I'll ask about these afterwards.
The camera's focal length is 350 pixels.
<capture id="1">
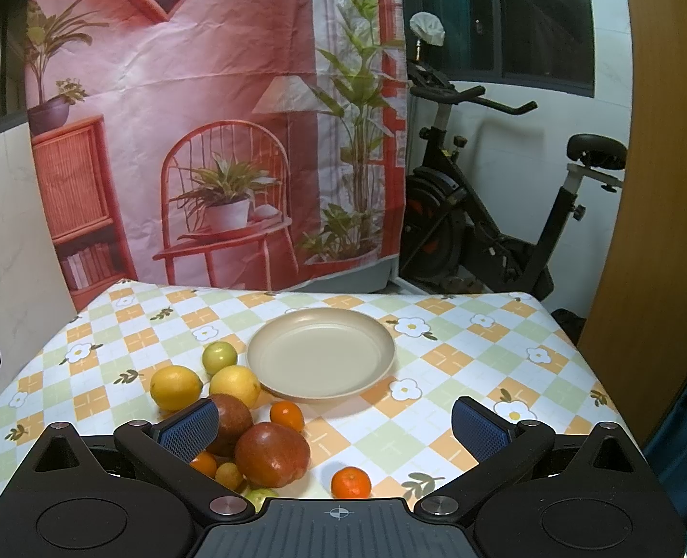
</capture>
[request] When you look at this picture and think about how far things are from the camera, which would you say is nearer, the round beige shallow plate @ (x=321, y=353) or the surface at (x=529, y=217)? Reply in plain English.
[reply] The round beige shallow plate @ (x=321, y=353), it seems.
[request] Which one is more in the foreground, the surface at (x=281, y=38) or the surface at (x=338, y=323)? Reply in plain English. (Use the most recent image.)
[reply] The surface at (x=338, y=323) is nearer the lens.
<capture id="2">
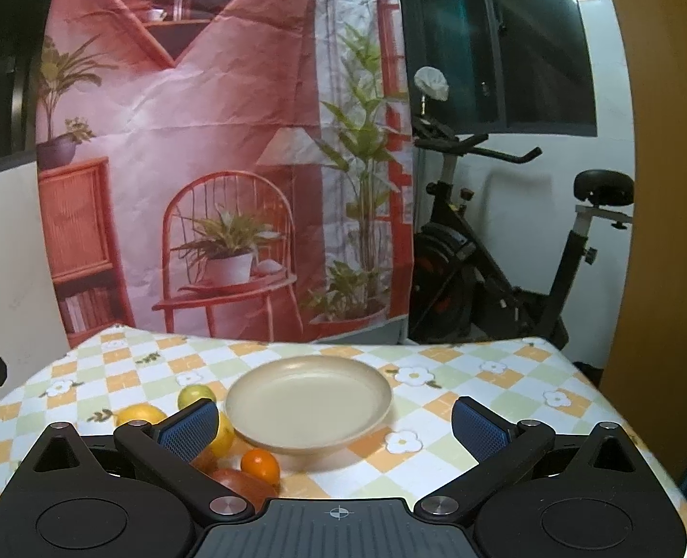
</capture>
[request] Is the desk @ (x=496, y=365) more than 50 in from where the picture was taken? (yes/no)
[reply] No.
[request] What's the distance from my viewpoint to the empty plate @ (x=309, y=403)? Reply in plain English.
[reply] I'd estimate 16.5 in.
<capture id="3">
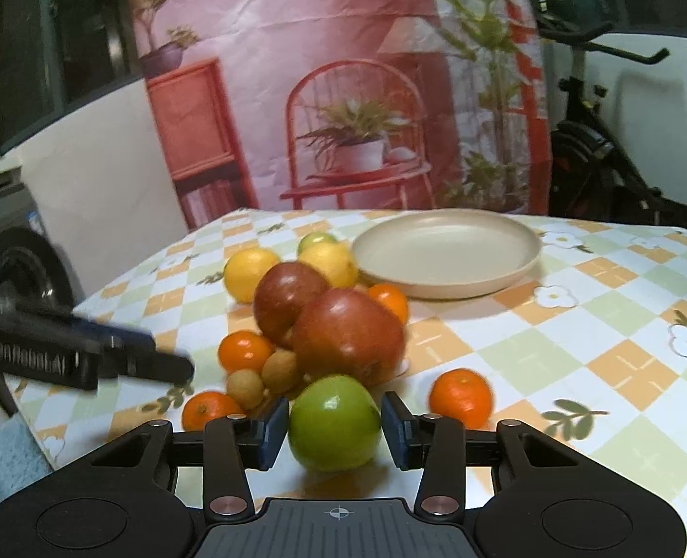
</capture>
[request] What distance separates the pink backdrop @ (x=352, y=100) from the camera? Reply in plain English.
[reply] Roughly 36.6 in.
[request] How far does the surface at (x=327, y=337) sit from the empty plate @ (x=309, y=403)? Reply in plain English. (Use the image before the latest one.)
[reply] I get 34.4 in.
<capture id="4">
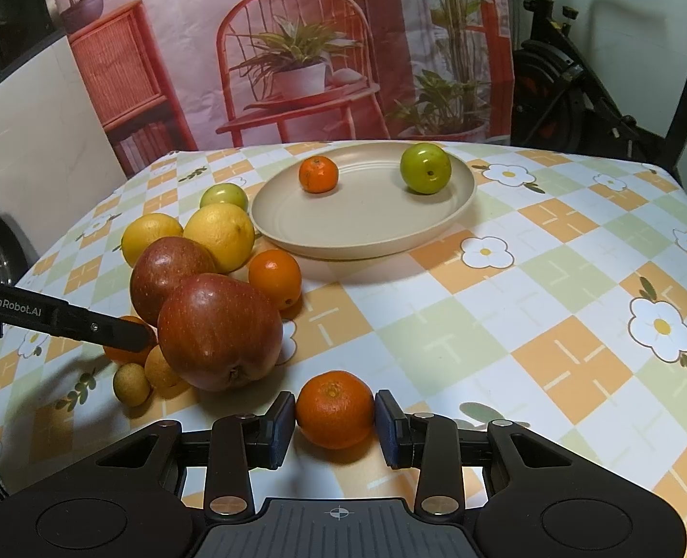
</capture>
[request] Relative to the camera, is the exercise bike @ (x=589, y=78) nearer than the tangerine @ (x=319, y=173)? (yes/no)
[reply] No.
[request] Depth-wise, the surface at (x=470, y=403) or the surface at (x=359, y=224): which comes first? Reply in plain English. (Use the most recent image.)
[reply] Going with the surface at (x=470, y=403).
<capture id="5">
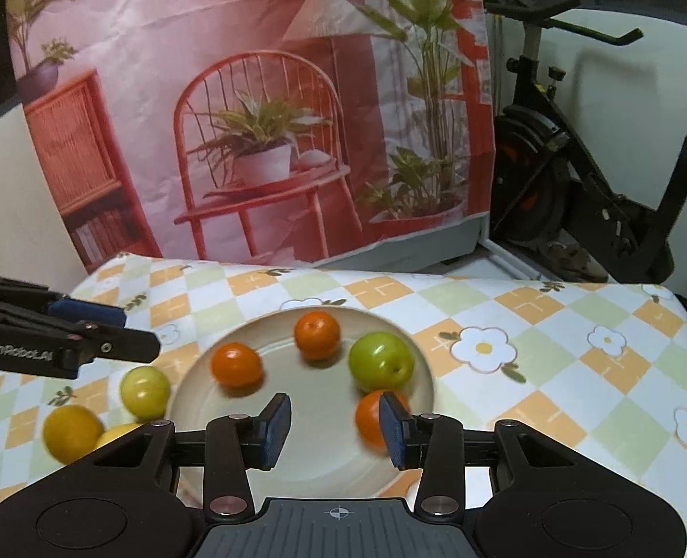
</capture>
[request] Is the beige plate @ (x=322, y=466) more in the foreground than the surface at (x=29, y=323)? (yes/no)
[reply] No.
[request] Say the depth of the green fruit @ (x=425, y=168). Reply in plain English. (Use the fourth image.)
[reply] I'd say 11.6 in.
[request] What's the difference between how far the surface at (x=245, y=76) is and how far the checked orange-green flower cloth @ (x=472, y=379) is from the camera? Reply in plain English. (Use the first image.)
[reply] About 18.6 in further away.
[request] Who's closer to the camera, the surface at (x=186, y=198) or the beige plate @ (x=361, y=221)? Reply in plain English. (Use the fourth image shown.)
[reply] The beige plate @ (x=361, y=221) is closer to the camera.
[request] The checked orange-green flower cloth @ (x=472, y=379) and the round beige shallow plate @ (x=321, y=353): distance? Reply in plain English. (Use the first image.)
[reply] It comes to 8.2 in.
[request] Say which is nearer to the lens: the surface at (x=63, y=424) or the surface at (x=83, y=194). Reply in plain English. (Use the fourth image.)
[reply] Going with the surface at (x=63, y=424).
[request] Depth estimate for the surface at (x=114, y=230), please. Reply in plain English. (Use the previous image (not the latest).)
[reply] I'd estimate 16.8 in.
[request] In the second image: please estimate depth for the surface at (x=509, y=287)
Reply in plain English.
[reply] It's roughly 42.6 in from the lens.
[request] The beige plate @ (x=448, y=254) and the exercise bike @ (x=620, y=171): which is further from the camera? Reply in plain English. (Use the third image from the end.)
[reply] I think the exercise bike.
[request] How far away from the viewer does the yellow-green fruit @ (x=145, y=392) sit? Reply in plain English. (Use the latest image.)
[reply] That's 9.8 in.
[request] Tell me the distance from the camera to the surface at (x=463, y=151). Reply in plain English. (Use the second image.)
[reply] Looks like 43.3 in.
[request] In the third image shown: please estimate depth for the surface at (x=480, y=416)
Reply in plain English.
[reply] 6.6 in, roughly.
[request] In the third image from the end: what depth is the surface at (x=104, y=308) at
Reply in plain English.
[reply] I'd estimate 17.2 in.
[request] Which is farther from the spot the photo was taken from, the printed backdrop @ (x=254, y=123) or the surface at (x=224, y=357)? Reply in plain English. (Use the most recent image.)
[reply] The printed backdrop @ (x=254, y=123), by depth.
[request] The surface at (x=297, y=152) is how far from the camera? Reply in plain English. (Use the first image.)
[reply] 43.8 in from the camera.
